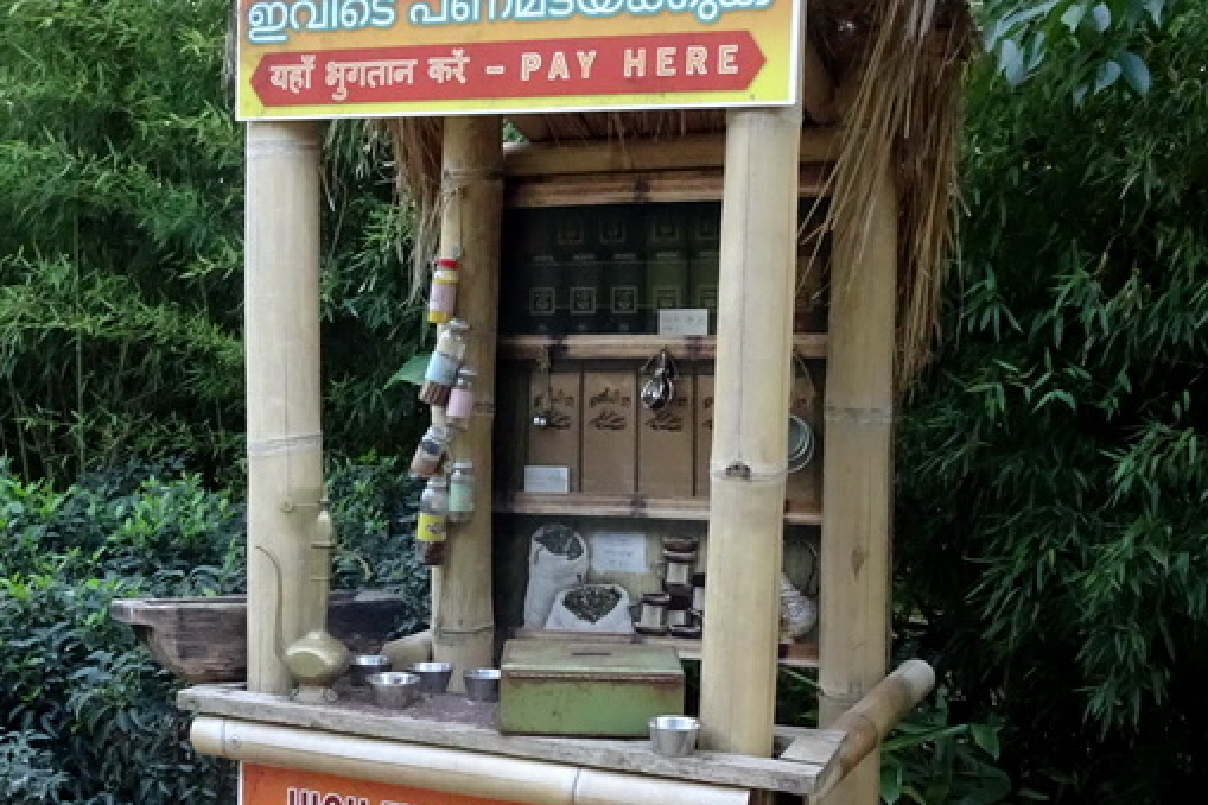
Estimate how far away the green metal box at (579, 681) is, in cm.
234.4
